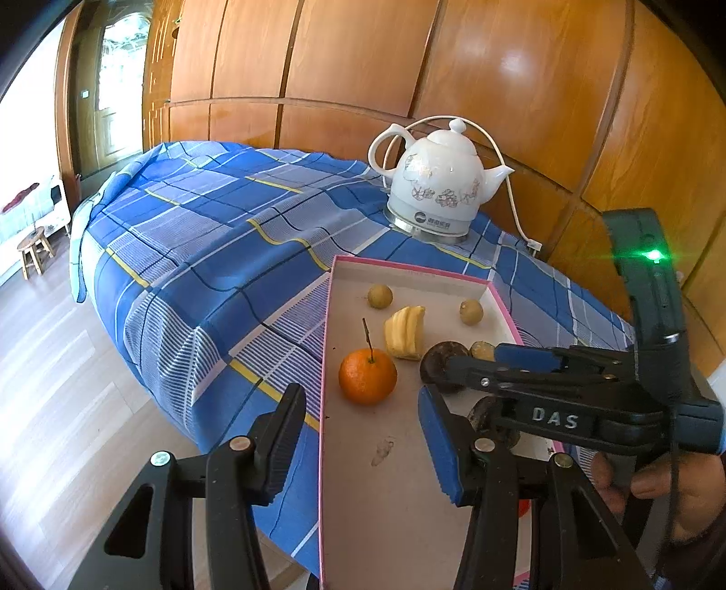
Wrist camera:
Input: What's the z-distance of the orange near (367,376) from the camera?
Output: The camera is 7.2 inches from the orange near (367,376).
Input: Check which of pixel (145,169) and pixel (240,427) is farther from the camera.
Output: I think pixel (145,169).
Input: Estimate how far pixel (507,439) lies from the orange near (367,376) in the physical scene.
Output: It's about 4.5 inches.
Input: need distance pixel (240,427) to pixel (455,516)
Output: Estimated: 6.5 inches.
